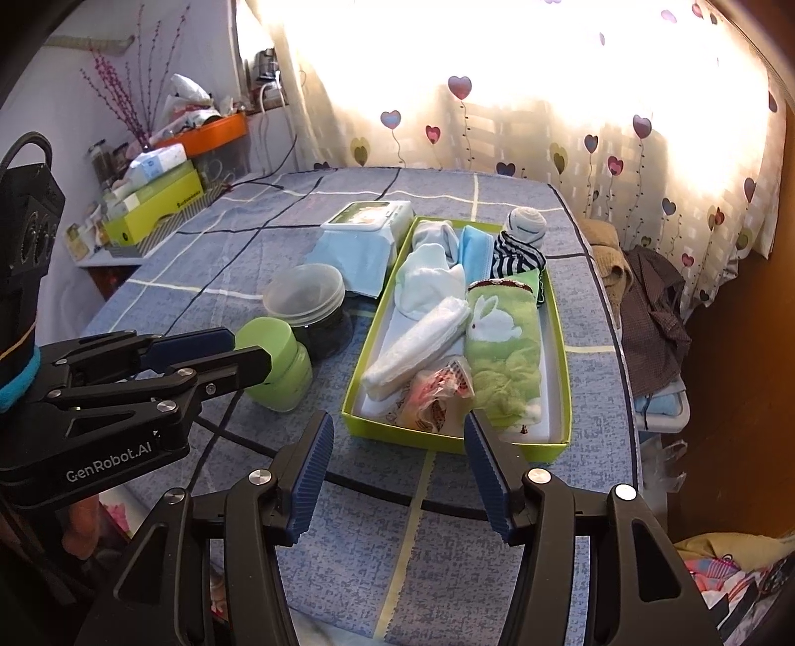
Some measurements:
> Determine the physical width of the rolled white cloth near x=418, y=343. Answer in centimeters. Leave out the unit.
2.9
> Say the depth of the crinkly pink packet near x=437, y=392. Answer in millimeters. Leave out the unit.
186
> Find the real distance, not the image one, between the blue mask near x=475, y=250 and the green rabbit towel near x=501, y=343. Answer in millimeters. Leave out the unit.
116
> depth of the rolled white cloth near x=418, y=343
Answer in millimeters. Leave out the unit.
211
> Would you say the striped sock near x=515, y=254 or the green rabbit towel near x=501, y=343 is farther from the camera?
striped sock
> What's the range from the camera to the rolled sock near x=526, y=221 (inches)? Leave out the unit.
10.7
